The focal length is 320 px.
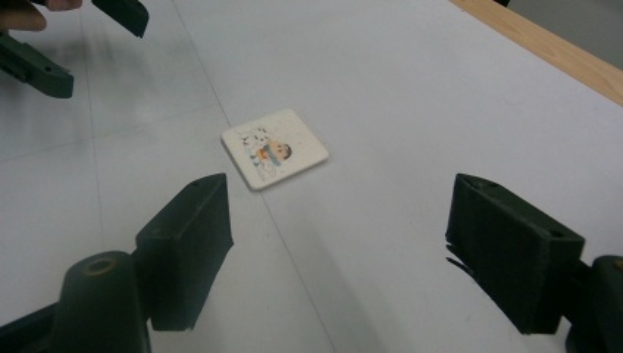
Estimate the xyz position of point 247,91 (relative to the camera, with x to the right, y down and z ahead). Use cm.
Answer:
(-5.2, -6.8, 26.0)

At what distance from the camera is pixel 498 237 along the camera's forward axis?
0.078 m

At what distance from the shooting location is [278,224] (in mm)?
187

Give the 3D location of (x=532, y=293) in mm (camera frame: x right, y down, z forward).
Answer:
(48, 25, 69)

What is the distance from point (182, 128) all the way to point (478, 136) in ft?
0.712

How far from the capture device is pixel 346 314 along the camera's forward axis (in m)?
0.157

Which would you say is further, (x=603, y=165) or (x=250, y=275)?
(x=603, y=165)

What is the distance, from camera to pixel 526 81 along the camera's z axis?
0.279 metres

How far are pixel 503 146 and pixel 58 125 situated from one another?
32.4 cm

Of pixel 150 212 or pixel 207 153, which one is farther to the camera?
pixel 207 153

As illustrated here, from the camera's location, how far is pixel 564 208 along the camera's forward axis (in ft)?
0.652

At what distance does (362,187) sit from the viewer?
0.204 m

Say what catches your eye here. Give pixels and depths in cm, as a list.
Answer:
- little square tile (275, 147): 21.6 cm

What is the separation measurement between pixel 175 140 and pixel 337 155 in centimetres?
11.4

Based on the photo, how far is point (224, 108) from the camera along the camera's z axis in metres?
0.247

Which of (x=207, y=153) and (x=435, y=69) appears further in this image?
(x=435, y=69)

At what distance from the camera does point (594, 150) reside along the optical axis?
0.754ft

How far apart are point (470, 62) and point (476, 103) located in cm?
6.0
